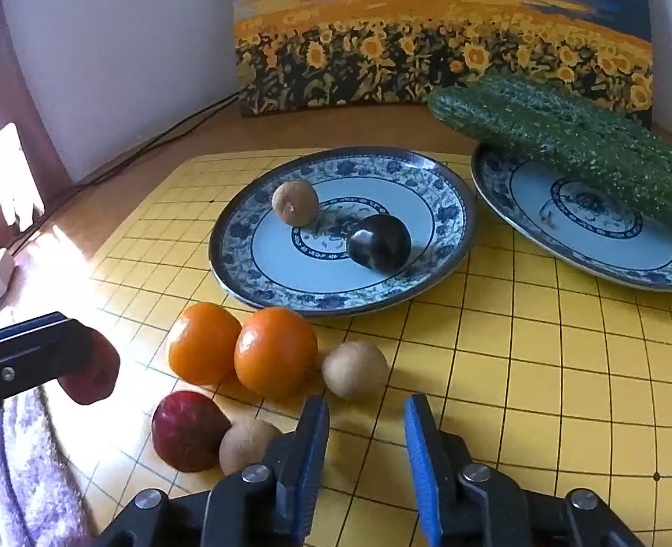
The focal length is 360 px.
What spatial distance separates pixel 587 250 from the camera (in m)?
0.16

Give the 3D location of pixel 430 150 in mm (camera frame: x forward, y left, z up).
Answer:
(270, -73, 101)

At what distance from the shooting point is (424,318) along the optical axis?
0.15m

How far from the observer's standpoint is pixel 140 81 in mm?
408

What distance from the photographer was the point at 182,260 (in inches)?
8.57

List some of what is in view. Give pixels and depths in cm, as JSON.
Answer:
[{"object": "brown fruit", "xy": [296, 202], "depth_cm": 19.2}, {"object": "sunflower painting", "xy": [427, 38], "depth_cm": 31.4}, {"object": "dark plum", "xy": [380, 242], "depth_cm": 15.8}, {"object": "blue-patterned plate", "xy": [229, 248], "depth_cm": 19.8}]

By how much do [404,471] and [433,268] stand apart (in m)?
0.09

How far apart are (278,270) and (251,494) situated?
129 mm

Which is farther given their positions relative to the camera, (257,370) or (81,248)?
(81,248)

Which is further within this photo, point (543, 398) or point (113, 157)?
point (113, 157)

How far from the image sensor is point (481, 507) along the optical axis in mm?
60

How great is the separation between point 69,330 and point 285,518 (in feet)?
0.33

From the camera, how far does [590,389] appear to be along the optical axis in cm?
11.3

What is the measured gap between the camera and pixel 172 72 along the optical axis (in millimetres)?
420

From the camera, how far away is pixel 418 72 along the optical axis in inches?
13.14

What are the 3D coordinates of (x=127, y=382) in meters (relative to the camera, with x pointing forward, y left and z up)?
(0.157, 0.109, -0.052)

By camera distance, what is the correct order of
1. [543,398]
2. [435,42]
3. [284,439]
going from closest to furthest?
[284,439]
[543,398]
[435,42]

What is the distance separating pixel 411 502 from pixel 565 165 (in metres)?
0.19
